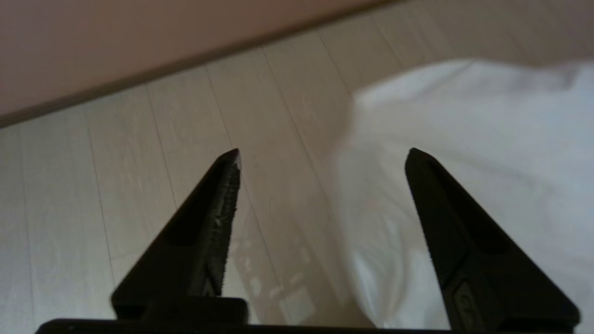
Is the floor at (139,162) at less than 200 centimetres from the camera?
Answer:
Yes
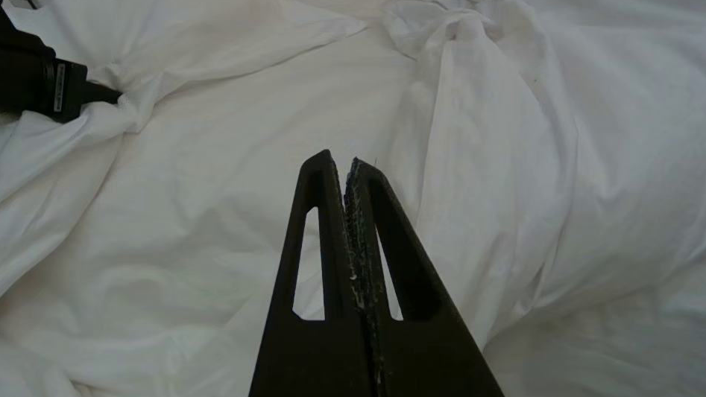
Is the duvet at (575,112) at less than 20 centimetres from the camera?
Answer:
No
